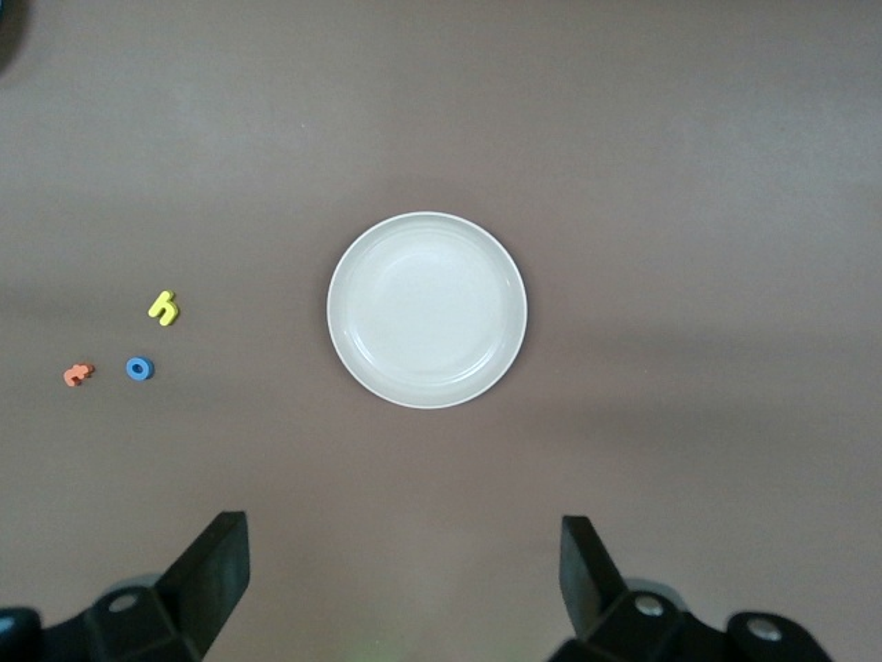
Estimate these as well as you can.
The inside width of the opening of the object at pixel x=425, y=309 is 19 centimetres.
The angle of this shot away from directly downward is 13 deg.
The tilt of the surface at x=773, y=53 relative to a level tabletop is 0 deg.
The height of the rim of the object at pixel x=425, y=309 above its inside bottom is 2 centimetres.
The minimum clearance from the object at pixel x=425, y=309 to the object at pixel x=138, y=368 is 21 centimetres.
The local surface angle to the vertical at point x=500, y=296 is 70 deg.
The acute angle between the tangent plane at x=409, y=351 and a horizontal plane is 2 deg.
